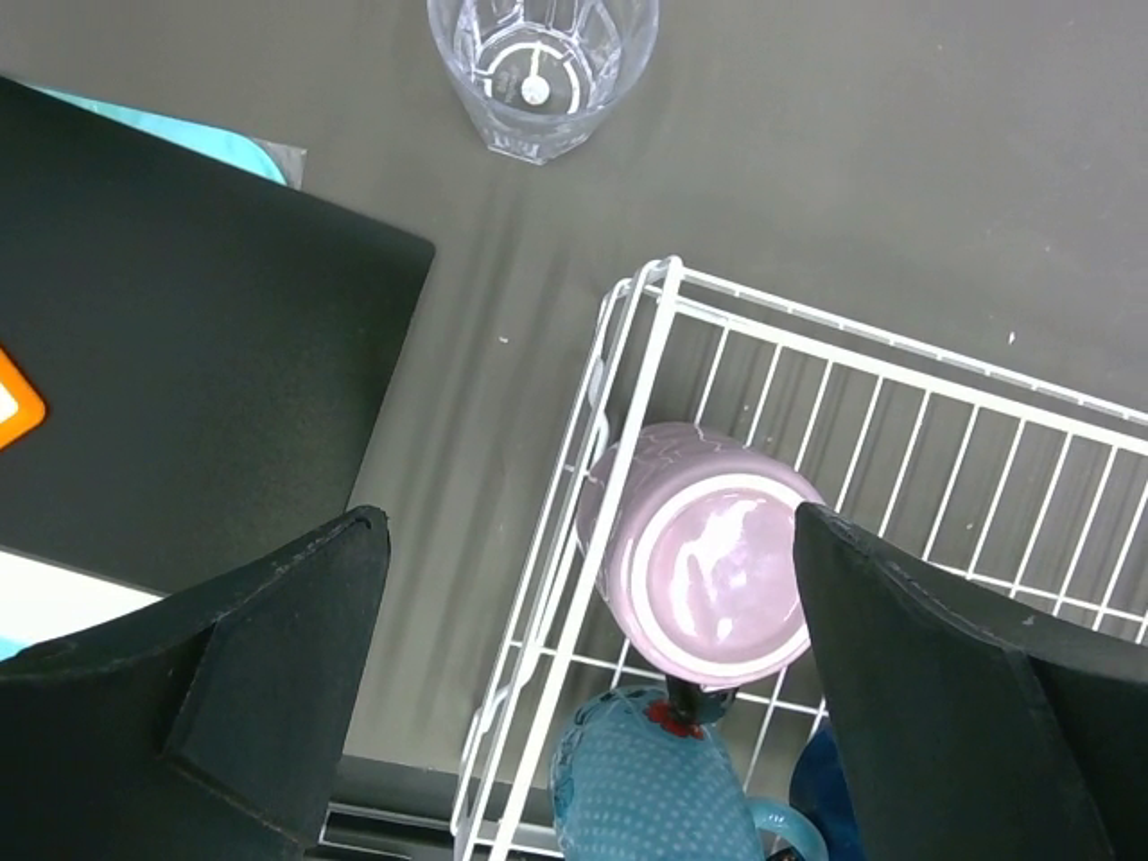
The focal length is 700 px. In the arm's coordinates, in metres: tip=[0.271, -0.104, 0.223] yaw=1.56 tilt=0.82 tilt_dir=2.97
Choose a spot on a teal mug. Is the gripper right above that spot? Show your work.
Teal mug: at (643, 781)
Spot straight below the gripper: (523, 445)
Error right in the picture ≈ 0.035 m
Error up in the picture ≈ -0.117 m
Picture right, in the arm's axes = (cos(yaw), sin(yaw)) = (cos(1.56), sin(1.56)) = (0.011, 1.000)
Picture up, in the arm's axes = (-sin(yaw), cos(yaw)) = (-1.000, 0.011)
Move = error right × picture right + error up × picture up = 0.035 × (0.011, 1.000) + (-0.117) × (-1.000, 0.011) = (0.117, 0.034) m
New position = tip + move = (0.271, -0.104) + (0.117, 0.034) = (0.388, -0.070) m
Length of the move = √(0.117² + 0.034²) = 0.122 m
Lined up (within 0.02 m)? 0.122 ≥ 0.02, so no
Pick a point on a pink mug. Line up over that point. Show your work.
Pink mug: at (695, 578)
Spot straight below the gripper: (523, 445)
Error right in the picture ≈ 0.048 m
Error up in the picture ≈ -0.035 m
Picture right, in the arm's axes = (cos(yaw), sin(yaw)) = (cos(1.56), sin(1.56)) = (0.011, 1.000)
Picture up, in the arm's axes = (-sin(yaw), cos(yaw)) = (-1.000, 0.011)
Move = error right × picture right + error up × picture up = 0.048 × (0.011, 1.000) + (-0.035) × (-1.000, 0.011) = (0.036, 0.048) m
New position = tip + move = (0.271, -0.104) + (0.036, 0.048) = (0.307, -0.056) m
Length of the move = √(0.036² + 0.048²) = 0.060 m
Lined up already (within 0.02 m)? 0.060 ≥ 0.02, so no
